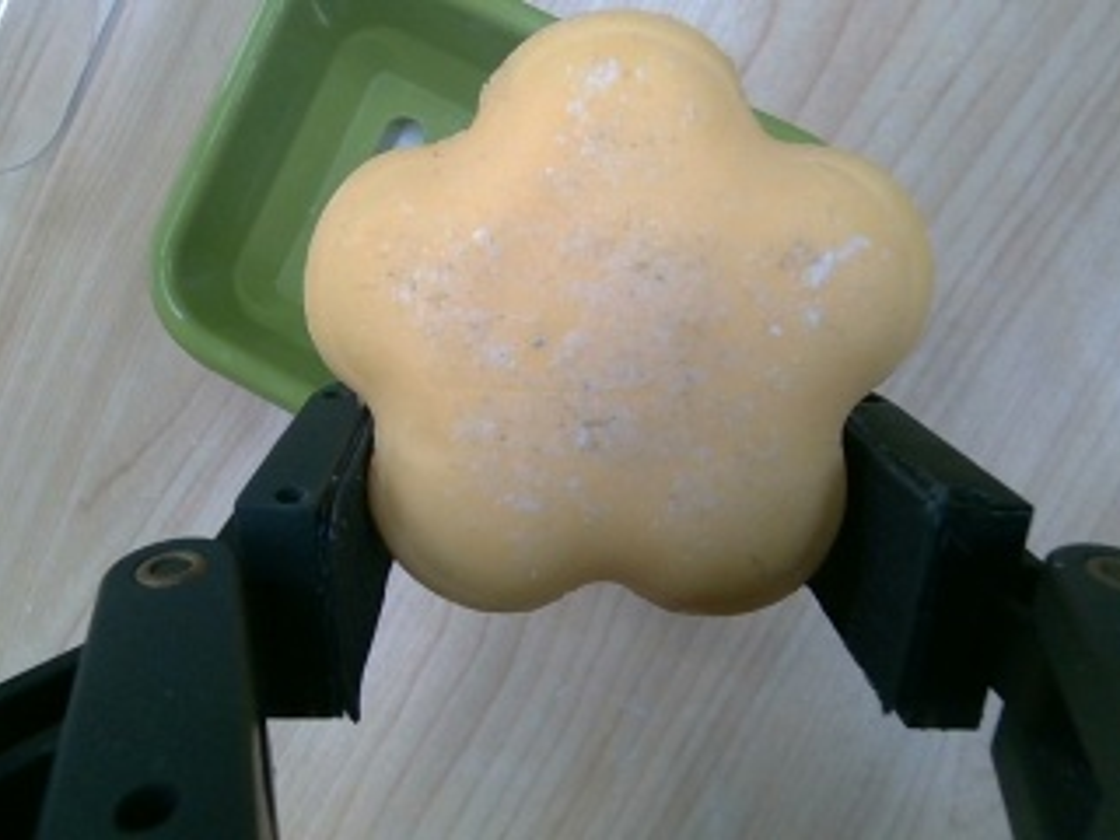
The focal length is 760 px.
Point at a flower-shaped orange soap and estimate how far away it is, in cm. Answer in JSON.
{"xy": [621, 281], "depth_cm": 6.1}
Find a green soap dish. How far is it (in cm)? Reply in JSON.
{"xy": [358, 78], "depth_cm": 16.9}
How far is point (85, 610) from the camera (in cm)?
19.7
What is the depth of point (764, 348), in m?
0.062
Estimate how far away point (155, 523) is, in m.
0.195
